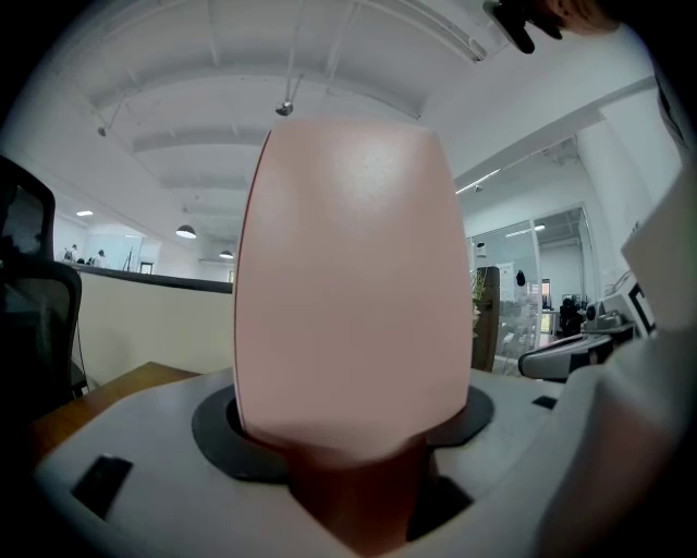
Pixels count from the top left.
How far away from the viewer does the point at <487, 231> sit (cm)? It's roughly 247.1 centimeters from the lens.
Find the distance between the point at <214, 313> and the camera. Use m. About 0.414 meters.
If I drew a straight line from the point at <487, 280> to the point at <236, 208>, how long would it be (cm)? That's roughly 524.0 centimeters.
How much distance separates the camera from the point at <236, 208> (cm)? Around 370.6 centimeters.
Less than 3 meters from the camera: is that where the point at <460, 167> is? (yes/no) Yes
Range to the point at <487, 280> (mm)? Maybe 1049 millimeters.
